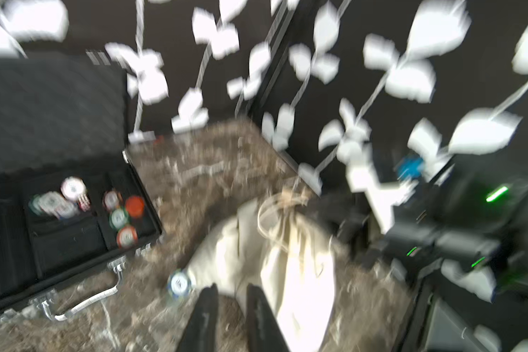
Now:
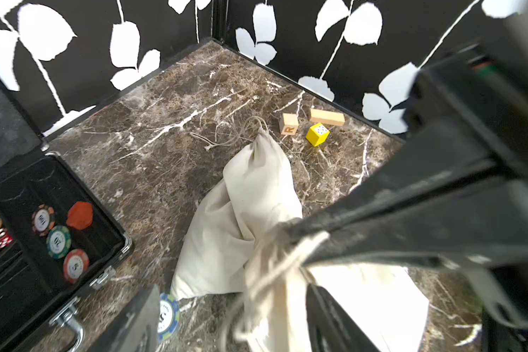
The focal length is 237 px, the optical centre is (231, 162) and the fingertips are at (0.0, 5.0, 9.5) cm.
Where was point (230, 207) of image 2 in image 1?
[238, 236]
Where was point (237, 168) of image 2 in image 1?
[248, 213]
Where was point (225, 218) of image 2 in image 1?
[232, 241]
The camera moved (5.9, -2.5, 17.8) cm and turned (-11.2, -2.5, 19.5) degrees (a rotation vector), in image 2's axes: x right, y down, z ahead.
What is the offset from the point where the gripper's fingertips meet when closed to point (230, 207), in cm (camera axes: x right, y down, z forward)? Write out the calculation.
Match in image 1: (238, 236)
Lens distortion: small, but non-square pixels can throw off triangulation
Depth by eye ≈ 28.1 cm
Right of the camera ≈ -0.1 cm
Down from the camera ≈ 5.0 cm
From the fingertips = (right, down, depth) - fingertips = (-0.1, 5.0, 28.1) - (0.0, 5.0, 9.5) = (-0.1, 0.0, 18.6) cm
Is that point where the fingertips would close? no
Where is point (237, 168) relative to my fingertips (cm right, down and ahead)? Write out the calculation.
Match in image 1: (248, 213)
Lens distortion: small, but non-square pixels can throw off triangulation
Depth by eye ≈ 29.3 cm
Right of the camera = (x - centre x) · depth / focal length = (237 - 231) · 29.3 / 237 = 0.7 cm
Down from the camera = (y - centre y) · depth / focal length = (168 - 162) · 29.3 / 237 = 0.7 cm
From the fingertips = (right, down, depth) - fingertips = (0.7, 0.7, 29.3) - (0.0, 5.0, 9.5) = (0.7, -4.3, 19.8) cm
Is that point where the fingertips would close? no
